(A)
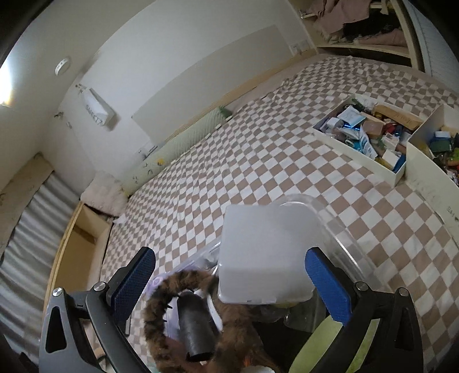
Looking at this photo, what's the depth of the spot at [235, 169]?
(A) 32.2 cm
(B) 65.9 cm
B
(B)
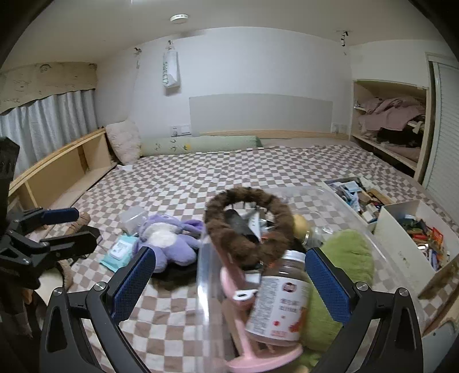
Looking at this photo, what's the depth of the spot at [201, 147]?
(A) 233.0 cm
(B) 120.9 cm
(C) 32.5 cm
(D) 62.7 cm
B
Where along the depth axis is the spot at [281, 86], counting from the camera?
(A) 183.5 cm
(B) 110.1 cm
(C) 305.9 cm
B
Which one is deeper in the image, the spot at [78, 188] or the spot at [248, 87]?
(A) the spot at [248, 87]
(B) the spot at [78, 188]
A
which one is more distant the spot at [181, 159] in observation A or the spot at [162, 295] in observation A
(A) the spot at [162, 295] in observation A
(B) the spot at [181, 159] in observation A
B
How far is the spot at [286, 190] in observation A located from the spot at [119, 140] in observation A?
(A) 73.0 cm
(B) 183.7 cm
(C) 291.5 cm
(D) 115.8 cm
D
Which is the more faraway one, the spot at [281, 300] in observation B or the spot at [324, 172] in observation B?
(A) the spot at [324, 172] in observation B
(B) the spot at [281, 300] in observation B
A
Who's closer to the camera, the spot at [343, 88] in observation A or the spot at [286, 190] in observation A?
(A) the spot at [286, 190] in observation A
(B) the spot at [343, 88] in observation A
A
